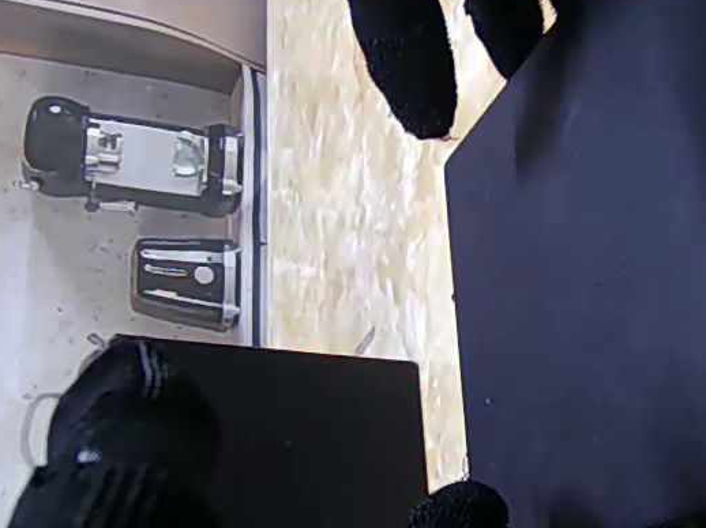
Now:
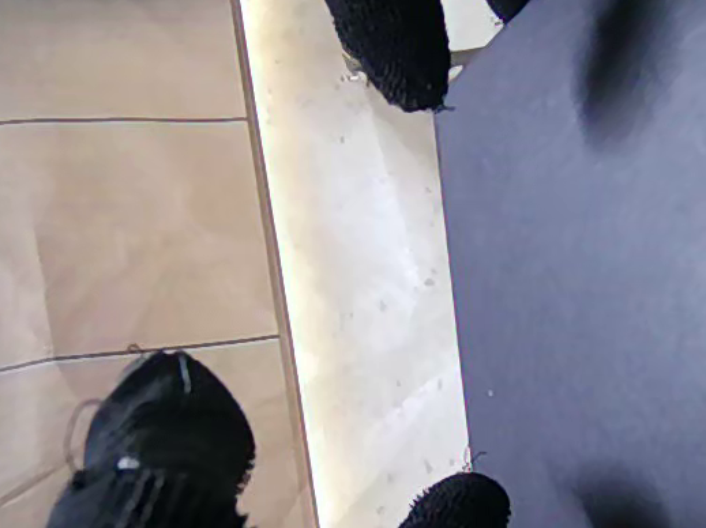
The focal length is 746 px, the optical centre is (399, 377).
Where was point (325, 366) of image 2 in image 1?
out of view
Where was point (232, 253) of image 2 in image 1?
out of view
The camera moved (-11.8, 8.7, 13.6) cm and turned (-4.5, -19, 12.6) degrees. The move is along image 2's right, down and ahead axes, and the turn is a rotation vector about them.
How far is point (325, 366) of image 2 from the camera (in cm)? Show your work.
Match in image 1: out of view, so can't triangulate
Depth by eye ≈ 55.2 cm
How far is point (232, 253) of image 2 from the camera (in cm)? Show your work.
Match in image 1: out of view, so can't triangulate
Depth by eye ≈ 59.0 cm
